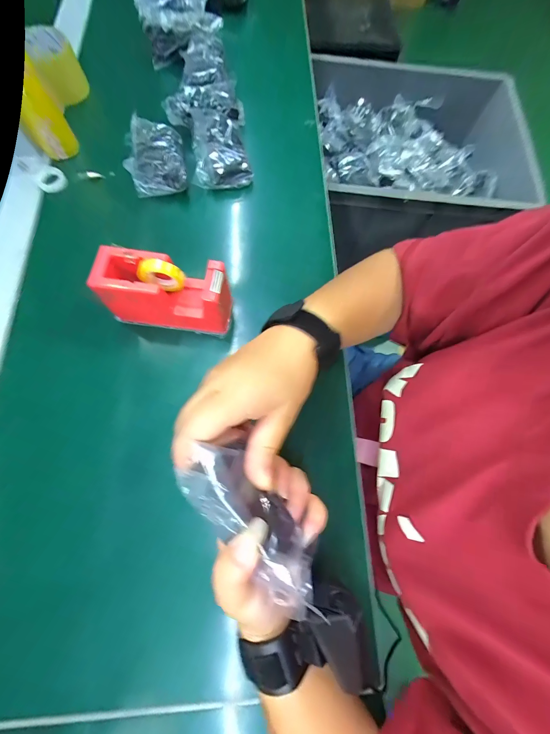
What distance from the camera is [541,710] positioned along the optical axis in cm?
13.6

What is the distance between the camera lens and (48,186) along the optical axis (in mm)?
399

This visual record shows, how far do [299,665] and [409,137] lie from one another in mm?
907

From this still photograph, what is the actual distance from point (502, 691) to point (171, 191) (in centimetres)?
54.3

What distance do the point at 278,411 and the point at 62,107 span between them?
0.597 metres

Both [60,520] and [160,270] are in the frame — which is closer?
[160,270]

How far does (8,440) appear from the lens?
0.315 metres

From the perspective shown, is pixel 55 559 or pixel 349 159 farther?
pixel 349 159

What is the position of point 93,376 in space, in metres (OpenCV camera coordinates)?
(-0.226, 0.011, 0.355)

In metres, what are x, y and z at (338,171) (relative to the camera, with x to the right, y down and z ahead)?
(0.136, -0.414, 0.608)

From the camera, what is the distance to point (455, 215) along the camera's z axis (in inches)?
22.88

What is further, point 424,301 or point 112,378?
point 112,378

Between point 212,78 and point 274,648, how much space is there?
2.244ft

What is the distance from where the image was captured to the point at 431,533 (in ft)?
0.671

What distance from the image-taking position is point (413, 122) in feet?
2.209

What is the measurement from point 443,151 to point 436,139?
39 mm

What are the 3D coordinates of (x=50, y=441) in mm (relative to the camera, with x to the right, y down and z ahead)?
(-261, 87, 333)

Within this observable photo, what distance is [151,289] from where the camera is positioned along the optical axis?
0.917 ft

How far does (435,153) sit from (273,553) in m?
0.855

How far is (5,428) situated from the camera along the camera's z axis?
1.028 ft

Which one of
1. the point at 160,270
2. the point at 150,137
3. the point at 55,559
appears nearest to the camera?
the point at 160,270

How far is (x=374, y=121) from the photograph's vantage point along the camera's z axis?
26.53 inches

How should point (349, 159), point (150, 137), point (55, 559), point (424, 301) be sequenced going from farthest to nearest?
1. point (349, 159)
2. point (150, 137)
3. point (55, 559)
4. point (424, 301)
